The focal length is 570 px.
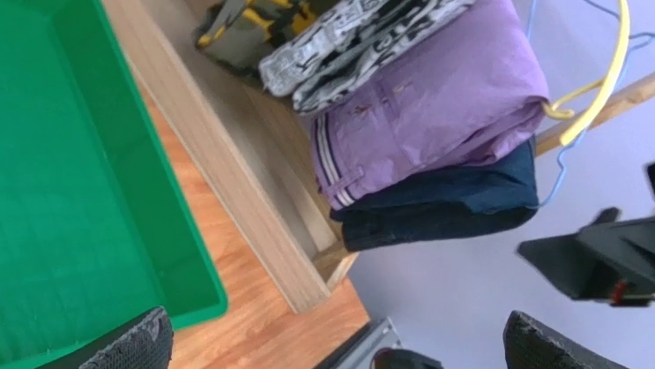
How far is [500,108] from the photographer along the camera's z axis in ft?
1.918

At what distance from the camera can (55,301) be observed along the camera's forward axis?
0.444m

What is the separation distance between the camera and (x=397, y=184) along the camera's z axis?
653 millimetres

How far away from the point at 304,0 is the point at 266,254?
0.977ft

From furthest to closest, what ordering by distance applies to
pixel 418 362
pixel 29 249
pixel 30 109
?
1. pixel 418 362
2. pixel 30 109
3. pixel 29 249

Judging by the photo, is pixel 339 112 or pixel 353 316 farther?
pixel 353 316

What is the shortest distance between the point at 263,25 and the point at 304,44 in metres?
0.086

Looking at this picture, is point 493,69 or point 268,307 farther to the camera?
point 268,307

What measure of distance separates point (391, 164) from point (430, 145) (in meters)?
0.051

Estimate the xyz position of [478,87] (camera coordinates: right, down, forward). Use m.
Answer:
(0.156, -0.099, 0.602)

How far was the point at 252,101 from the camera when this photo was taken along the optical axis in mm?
894

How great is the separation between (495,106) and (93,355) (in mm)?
540

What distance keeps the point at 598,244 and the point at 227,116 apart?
0.531 m

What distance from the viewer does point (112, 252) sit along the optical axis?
515 millimetres

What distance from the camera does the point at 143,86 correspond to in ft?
2.263

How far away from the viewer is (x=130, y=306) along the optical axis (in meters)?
0.501

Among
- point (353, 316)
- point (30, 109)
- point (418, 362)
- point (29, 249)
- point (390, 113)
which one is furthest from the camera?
point (353, 316)

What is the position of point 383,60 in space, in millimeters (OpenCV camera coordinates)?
(61, -133, 636)

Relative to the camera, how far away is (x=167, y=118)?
69.6 cm

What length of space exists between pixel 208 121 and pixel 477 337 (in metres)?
0.530

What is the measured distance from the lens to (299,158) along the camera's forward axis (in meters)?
0.904

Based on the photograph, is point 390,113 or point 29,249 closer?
point 29,249

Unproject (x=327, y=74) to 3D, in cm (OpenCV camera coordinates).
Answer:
(0.0, -12.1, 65.3)
